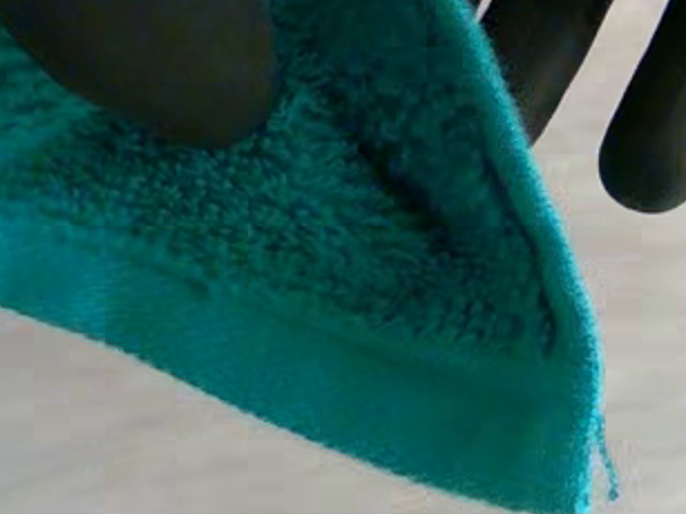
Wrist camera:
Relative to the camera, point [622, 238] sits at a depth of 568 mm.
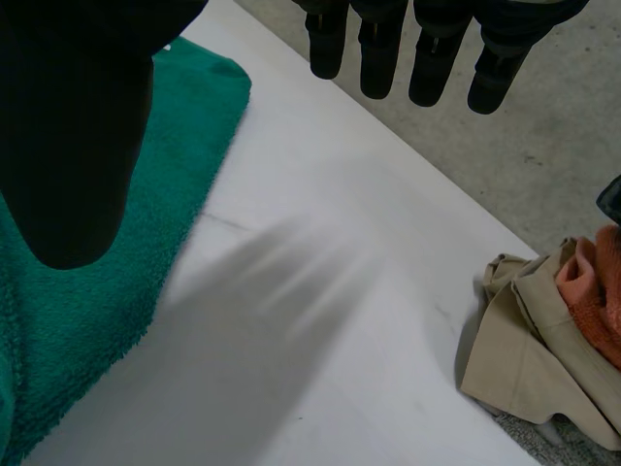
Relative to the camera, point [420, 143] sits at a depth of 688 mm.
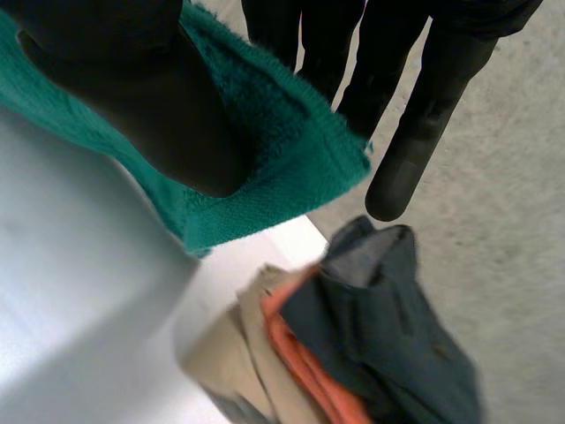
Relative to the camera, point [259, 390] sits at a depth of 322 mm.
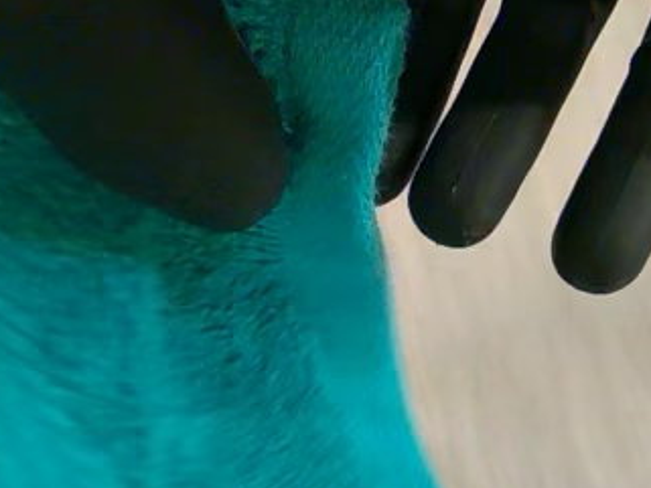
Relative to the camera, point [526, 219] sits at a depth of 636 mm.
